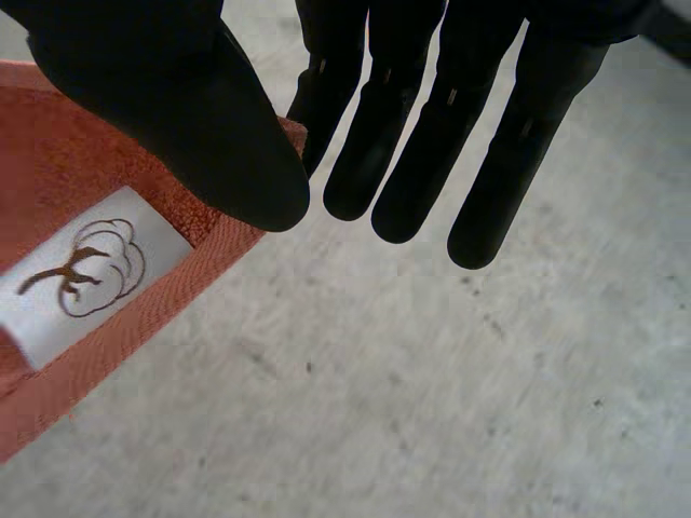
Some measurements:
From this vantage point, how far off is the spot at <658, 357>? (in cm) Digits only.
64.9
Camera distance of the spot at <612, 91>? (in cm) Digits only.
91.2
What's the z-distance of the spot at <586, 202> from the camera? (in cm) Digits only.
75.1
Please estimate how far the spot at <688, 247> lies from the spot at <658, 357>. (in cm) Digits only.
25.6
how about the spot at <688, 247>, is it farther than 200cm from the camera
No.
Are the camera and the spot at <591, 437> separated by more than 27cm?
Yes.
How far from the spot at <672, 199> is the spot at <612, 91>? (in cm) Digits only.
27.1
